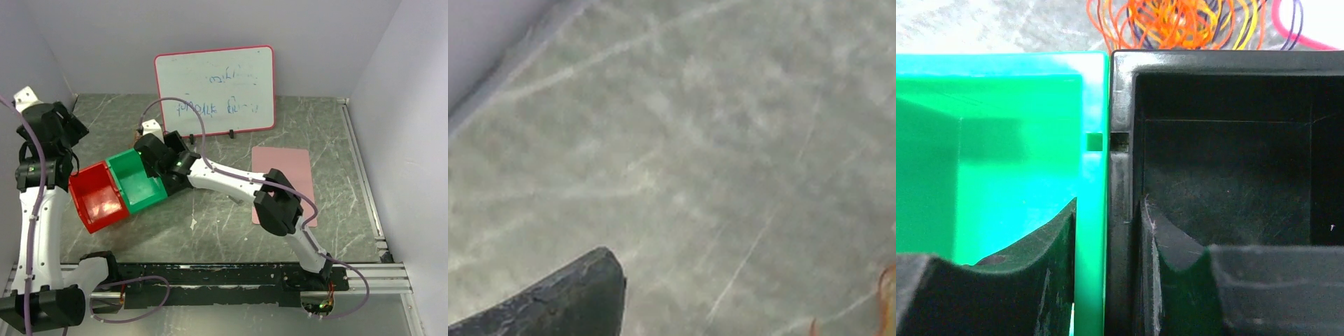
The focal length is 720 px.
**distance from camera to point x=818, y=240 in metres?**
0.47 m.

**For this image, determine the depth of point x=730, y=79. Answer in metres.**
0.50 m.

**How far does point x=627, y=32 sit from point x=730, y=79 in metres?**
0.08 m.

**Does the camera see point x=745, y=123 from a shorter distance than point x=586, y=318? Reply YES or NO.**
NO.

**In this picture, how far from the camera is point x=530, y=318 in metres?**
0.11 m.

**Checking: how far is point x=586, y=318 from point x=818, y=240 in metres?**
0.36 m.

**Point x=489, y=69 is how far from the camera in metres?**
0.49 m.

